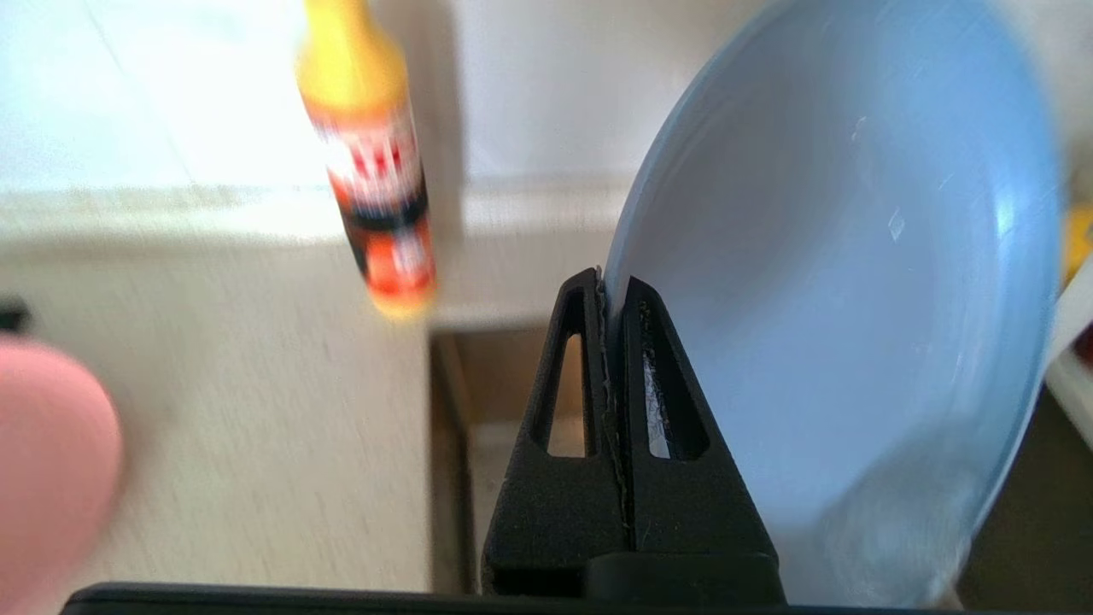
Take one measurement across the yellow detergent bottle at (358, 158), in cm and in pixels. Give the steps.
Physical span ≈ 5.4 cm
Edge pixels: (325, 164), (417, 148)
Span in pixels = sqrt((417 - 325)^2 + (164 - 148)^2) = 93 px
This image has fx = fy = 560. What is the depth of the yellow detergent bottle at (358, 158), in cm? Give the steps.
Distance = focal length * physical span / span in pixels = 560 * 5.4 / 93 = 32.5 cm
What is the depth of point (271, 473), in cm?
34.9
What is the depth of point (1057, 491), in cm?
43.2
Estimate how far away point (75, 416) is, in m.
0.350
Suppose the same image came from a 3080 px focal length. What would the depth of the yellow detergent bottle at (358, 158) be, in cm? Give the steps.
Distance = focal length * physical span / span in pixels = 3080 * 5.4 / 93 = 178.8 cm
